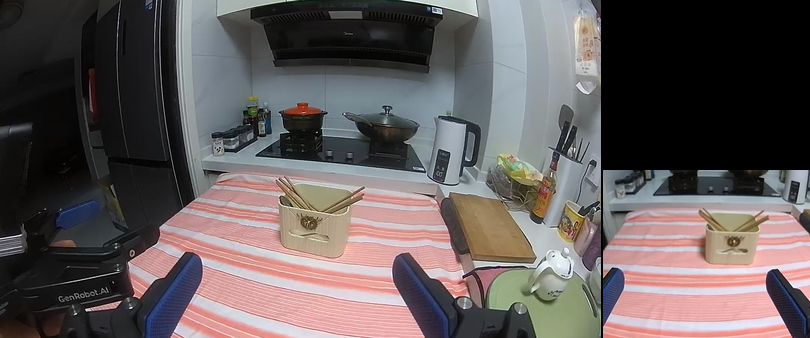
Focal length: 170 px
The striped tablecloth at (696, 314) — depth?
A) 0.40 m
B) 0.19 m
C) 0.86 m
D) 0.09 m
A
Say the depth of the spot at (729, 320).
A) 0.73 m
B) 0.21 m
C) 1.34 m
D) 0.39 m
D
So how far away from us is the cream utensil holder at (733, 242) in this picture?
A) 1.13 m
B) 0.74 m
C) 0.32 m
D) 0.49 m
D
Along the viewing direction, how far away is the spot at (646, 311)?
A) 0.19 m
B) 0.58 m
C) 0.27 m
D) 0.40 m
D
Kindly provide the distance between the striped tablecloth at (696, 314) and the spot at (729, 320).
A) 0.04 m
B) 0.08 m
B
Pick the farther one: the spot at (809, 257) or the spot at (606, 174).
A) the spot at (606, 174)
B) the spot at (809, 257)
A
